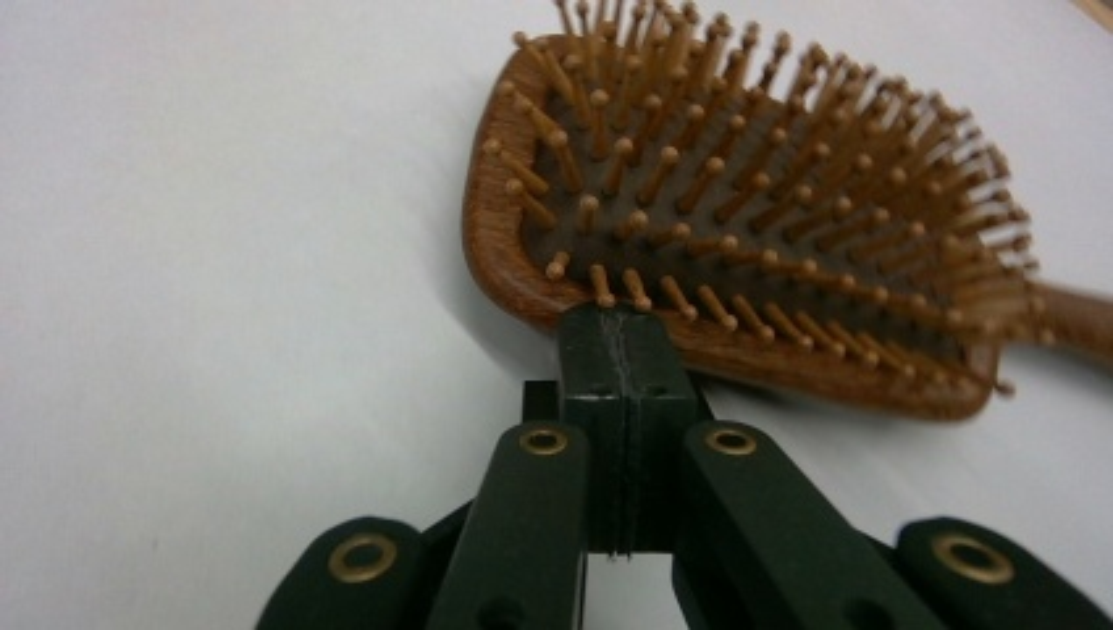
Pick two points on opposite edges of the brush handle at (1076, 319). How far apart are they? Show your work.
Actual span: about 1.3 cm
Endpoints: (1069, 344), (1083, 295)
Span in pixels = sqrt((1083 - 1069)^2 + (344 - 295)^2) = 51 px
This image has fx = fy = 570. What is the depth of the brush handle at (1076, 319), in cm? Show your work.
Depth = focal length * actual span / span in pixels = 570 * 1.3 / 51 = 14.5 cm
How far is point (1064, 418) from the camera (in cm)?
15.4
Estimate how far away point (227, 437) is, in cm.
9.9
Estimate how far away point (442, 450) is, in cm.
10.8
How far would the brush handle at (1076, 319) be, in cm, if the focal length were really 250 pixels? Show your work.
Depth = focal length * actual span / span in pixels = 250 * 1.3 / 51 = 6.4 cm
